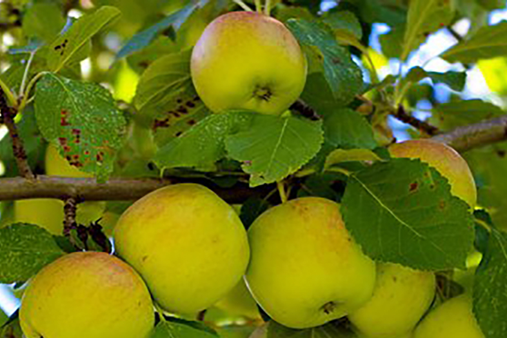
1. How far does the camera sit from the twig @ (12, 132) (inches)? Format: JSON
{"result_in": 31.5}
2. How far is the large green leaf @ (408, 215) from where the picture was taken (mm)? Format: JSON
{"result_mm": 794}
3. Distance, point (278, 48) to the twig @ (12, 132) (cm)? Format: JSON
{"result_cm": 15.5}
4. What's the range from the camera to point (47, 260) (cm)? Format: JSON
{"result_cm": 76.7}
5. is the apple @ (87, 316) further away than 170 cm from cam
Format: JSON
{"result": false}
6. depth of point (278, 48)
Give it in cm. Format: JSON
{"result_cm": 84.2}
